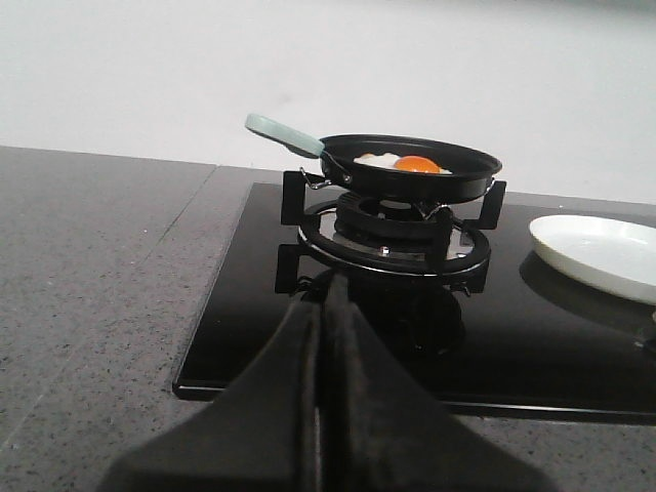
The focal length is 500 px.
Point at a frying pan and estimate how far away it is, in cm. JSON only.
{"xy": [376, 187], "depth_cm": 38.3}
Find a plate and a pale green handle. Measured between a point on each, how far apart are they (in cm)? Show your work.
Plate: at (605, 253), depth ≈ 49.3 cm
Pale green handle: at (299, 142), depth ≈ 36.3 cm
Offset in the image plane ≈ 30.3 cm
Depth offset = 49.3 - 36.3 = 13.0 cm
Straight-line distance = √(offset in the image plane² + depth offset²) = √(30.3² + 13.0²) = 33.0 cm
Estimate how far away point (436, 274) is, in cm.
39.9
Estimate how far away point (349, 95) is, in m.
0.693
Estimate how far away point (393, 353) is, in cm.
29.3
